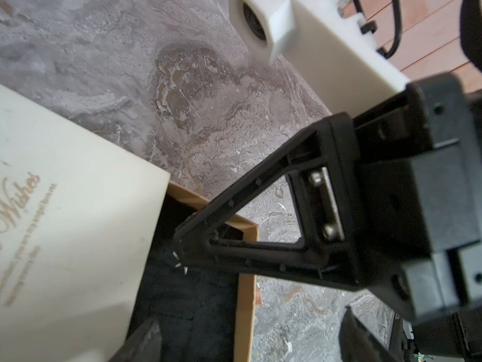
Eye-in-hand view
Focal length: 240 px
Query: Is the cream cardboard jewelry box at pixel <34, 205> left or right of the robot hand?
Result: left
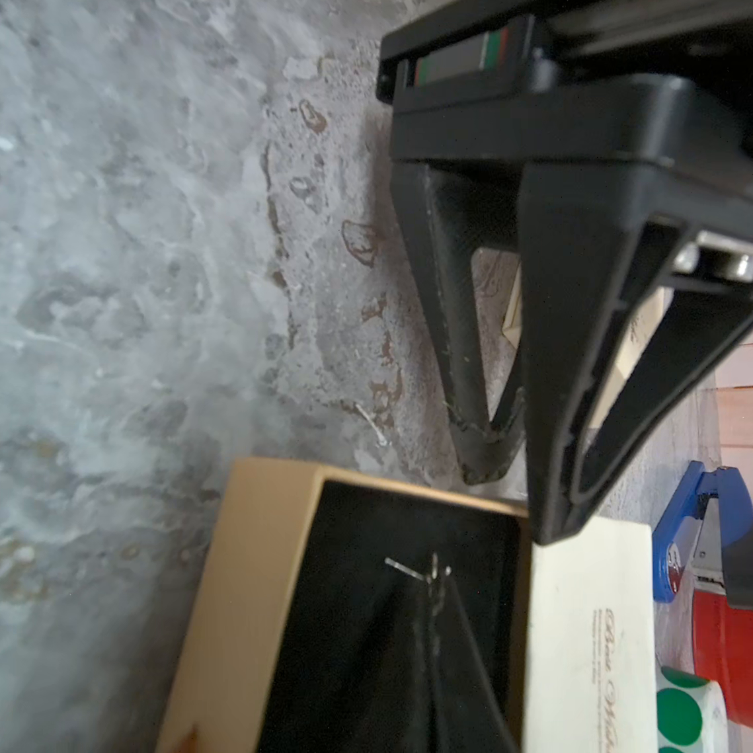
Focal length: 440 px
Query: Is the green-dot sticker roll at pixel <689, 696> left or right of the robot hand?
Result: right
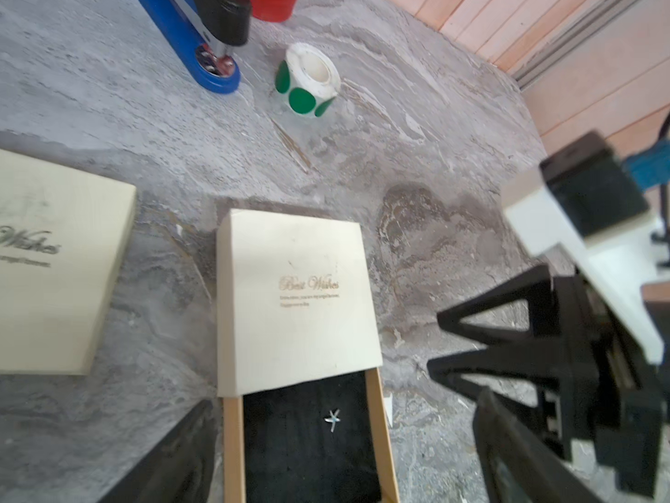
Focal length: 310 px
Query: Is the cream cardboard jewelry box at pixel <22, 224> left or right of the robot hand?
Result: left
